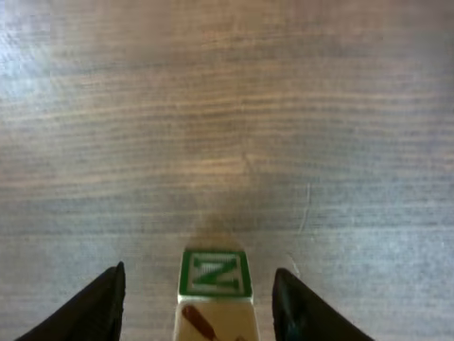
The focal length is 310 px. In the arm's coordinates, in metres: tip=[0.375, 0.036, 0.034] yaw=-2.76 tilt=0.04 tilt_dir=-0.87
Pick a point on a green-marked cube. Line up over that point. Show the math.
Green-marked cube: pixel (215, 273)
Where the gripper would land: (199, 209)
Offset right in the picture ≈ 0.007 m
Offset up in the picture ≈ -0.019 m
Picture right, in the arm's axes = (cos(yaw), sin(yaw)) = (cos(-2.76), sin(-2.76)) = (-0.928, -0.372)
Picture up, in the arm's axes = (-sin(yaw), cos(yaw)) = (0.372, -0.928)
Move = offset right × picture right + offset up × picture up = 0.007 × (-0.928, -0.372) + (-0.019) × (0.372, -0.928) = (-0.014, 0.015) m
Goal = tip + move = (0.375, 0.036) + (-0.014, 0.015) = (0.361, 0.051) m
Length of the move = √((-0.014)² + 0.015²) = 0.021 m
Lined up to begin with (within 0.02 m)? 0.021 ≥ 0.02, so no
